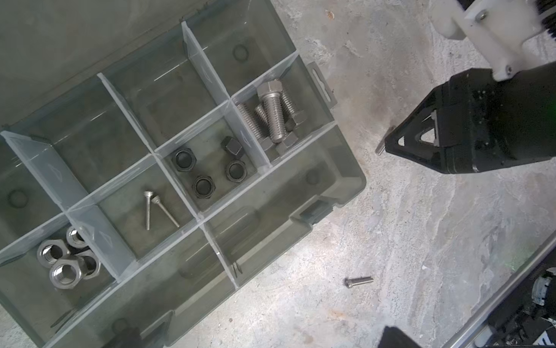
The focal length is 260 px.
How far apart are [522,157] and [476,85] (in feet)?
0.191

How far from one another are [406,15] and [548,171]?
12.03 inches

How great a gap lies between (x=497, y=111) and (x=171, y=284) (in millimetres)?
305

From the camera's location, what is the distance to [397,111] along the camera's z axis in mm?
326

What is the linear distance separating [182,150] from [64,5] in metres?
0.152

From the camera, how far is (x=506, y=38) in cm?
20.6

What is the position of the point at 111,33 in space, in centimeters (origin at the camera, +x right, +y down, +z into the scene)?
(-15.3, -11.9, 23.2)

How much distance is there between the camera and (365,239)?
312mm

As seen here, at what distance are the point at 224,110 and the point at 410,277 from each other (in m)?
0.296

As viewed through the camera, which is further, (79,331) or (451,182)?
(451,182)

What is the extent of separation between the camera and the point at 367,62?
314mm

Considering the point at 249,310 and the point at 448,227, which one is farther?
the point at 448,227

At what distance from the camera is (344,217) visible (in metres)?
0.303

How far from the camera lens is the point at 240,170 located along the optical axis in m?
0.262

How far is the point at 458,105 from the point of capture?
207mm

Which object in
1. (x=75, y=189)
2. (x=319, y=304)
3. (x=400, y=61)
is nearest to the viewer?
(x=75, y=189)

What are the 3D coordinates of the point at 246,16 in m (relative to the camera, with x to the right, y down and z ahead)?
(-0.033, -0.147, 0.267)

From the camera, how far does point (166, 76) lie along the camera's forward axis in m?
0.245

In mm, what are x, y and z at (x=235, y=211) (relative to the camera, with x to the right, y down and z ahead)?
(-46, 38, 265)

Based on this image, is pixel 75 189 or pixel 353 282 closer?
pixel 75 189

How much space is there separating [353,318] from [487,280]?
0.210 meters

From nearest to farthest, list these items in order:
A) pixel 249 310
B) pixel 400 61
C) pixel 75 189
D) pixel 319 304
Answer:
pixel 75 189
pixel 249 310
pixel 319 304
pixel 400 61

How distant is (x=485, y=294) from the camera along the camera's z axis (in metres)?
0.365
